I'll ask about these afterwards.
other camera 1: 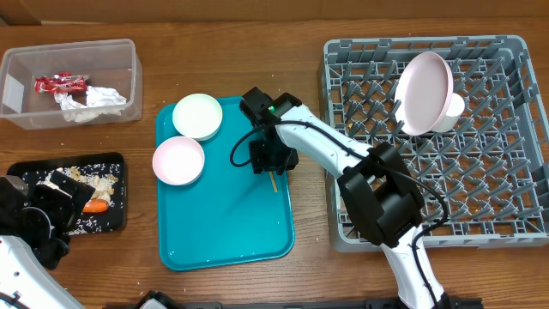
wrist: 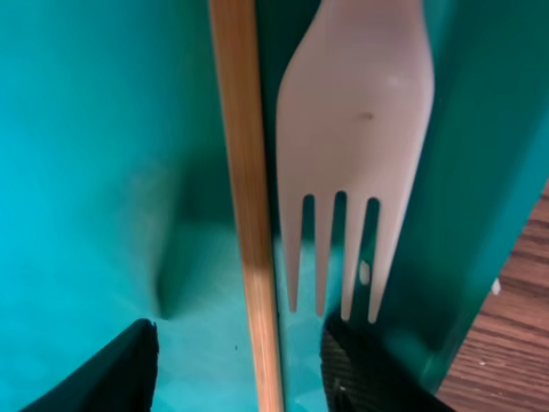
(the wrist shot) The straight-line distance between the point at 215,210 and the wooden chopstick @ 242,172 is 0.014 metres.
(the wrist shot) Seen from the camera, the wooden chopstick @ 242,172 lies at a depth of 0.074 metres.
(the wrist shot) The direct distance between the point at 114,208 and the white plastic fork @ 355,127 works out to 0.059 metres.
